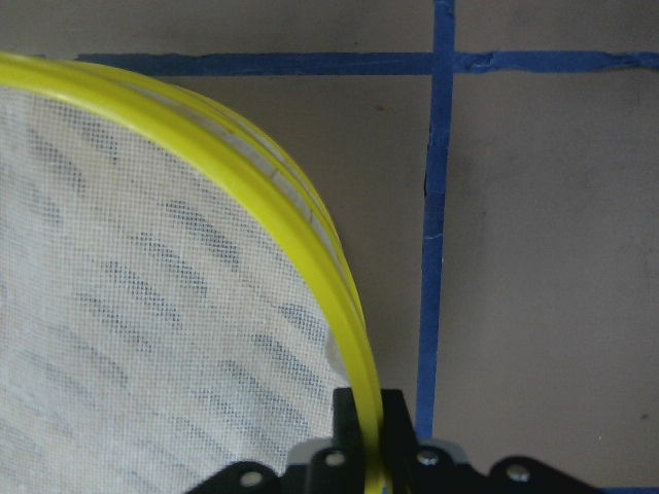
how far away is the surface at <512, 163> from the surface at <124, 417>
Give it in meters. Answer: 0.202
How far off is the surface at <80, 165> from whoever took this picture in meters? Answer: 0.142
Is the camera closer to the surface at <124, 417> than to the surface at <200, 183>? Yes or no? Answer: no
For this image, determine the depth of the surface at <284, 95>. Give it in meters. Answer: 0.229
